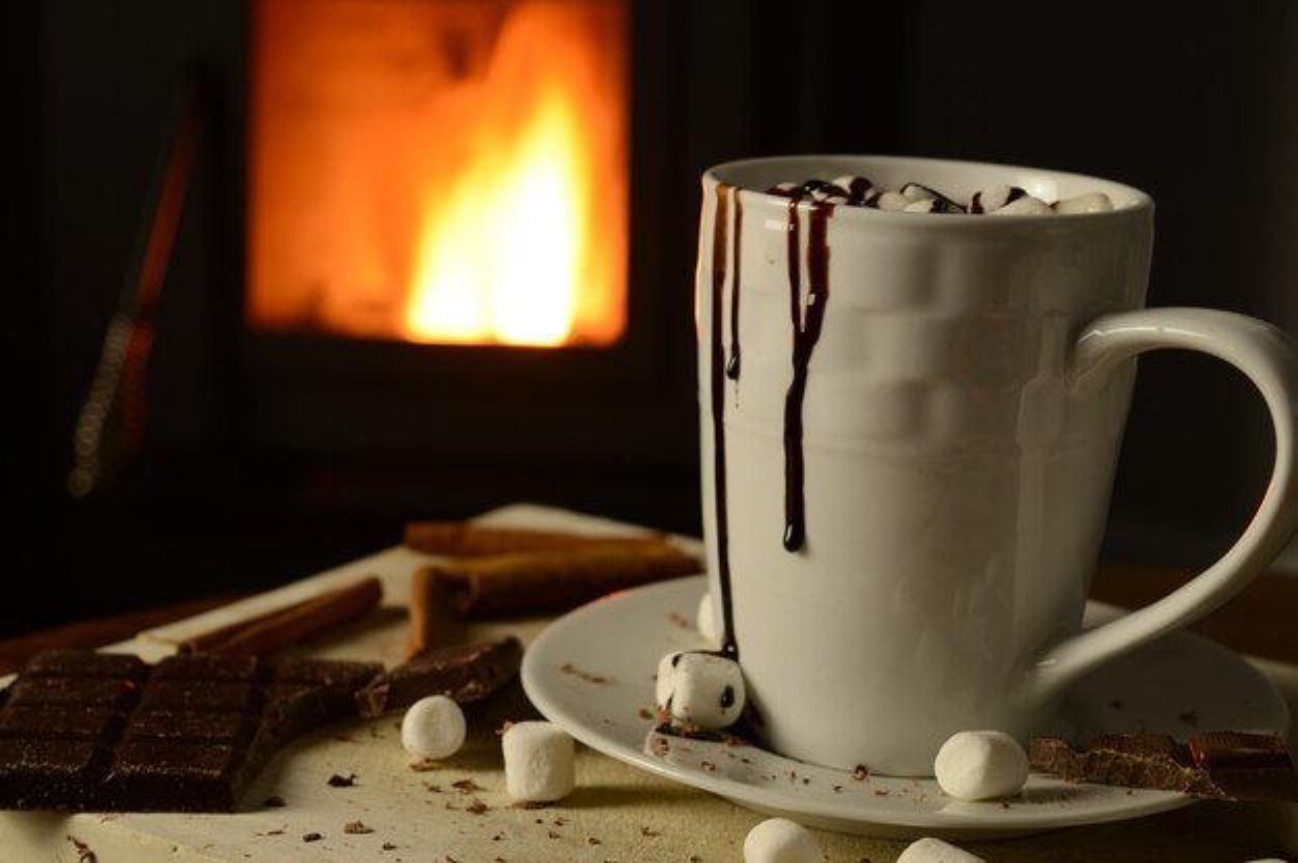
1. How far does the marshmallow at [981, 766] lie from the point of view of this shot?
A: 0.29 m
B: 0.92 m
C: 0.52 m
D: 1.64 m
C
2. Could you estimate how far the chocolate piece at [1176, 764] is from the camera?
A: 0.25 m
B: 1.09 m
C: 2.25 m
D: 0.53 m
D
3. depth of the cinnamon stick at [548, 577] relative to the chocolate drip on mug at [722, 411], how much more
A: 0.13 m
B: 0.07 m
A
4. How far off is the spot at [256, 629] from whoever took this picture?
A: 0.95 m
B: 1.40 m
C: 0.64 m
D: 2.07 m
C
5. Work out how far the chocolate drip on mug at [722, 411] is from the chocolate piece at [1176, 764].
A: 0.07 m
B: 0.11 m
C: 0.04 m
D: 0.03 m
B
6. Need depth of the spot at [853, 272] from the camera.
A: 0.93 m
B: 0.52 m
B
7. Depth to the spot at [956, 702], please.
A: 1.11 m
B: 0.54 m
B
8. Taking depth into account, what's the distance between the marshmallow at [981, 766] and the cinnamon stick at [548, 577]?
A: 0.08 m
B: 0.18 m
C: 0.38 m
B
